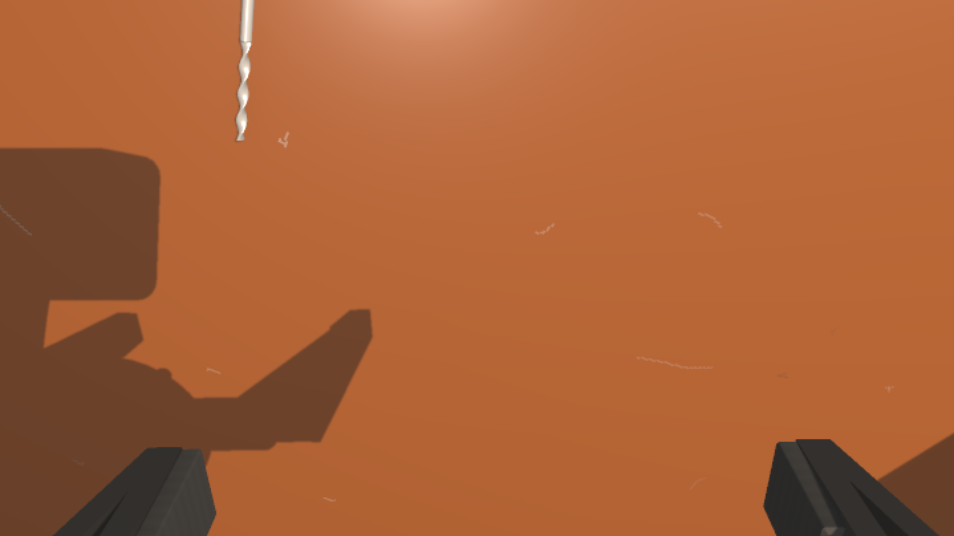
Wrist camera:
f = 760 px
Gripper pointing at the drill bit at (246, 47) with under 1in of offset from its axis?
No
Is it an upward or downward move in the gripper's image to point at the surface at (283, 25)?
Up
How far is the surface at (283, 25) beyond where the jaws currently end, along the gripper axis? (Unit: inches)
6.2in
how far sideways is the surface at (283, 25) from the tool tip
(Unit: inches)
Left: 2.3in
What is the remaining forward travel for the fingers to reach the drill bit at (246, 47)? (Unit: inches)
6.1in
